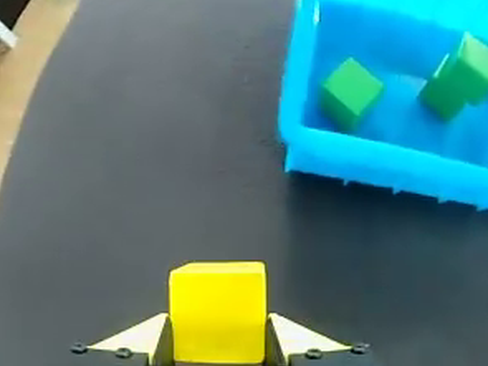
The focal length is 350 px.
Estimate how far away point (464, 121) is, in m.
0.207
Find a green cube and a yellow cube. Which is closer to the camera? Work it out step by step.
Green cube: pixel (351, 90), depth ≈ 19.4 cm
Yellow cube: pixel (219, 300), depth ≈ 10.5 cm
Comparison: 10.5 < 19.4
Closer to the camera: yellow cube
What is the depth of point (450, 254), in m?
0.194
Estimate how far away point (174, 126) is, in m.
0.241
